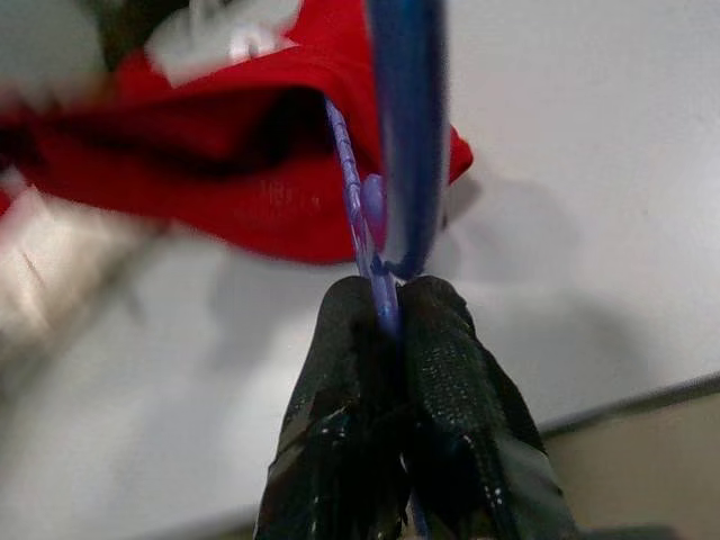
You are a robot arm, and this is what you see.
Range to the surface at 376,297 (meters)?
around 0.079 meters
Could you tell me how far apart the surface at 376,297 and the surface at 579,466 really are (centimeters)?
around 10.7 centimeters
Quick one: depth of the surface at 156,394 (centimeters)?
around 27.6 centimeters
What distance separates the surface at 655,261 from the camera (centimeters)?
around 15.7 centimeters
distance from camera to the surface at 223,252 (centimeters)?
around 31.2 centimeters
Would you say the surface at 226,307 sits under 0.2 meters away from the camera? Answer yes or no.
no
